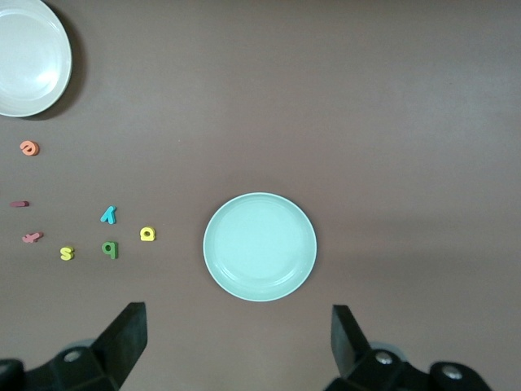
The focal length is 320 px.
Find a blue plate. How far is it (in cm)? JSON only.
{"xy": [259, 244], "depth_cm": 57.2}
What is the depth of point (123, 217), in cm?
57.4
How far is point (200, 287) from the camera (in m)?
0.592
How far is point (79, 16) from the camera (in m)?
0.522
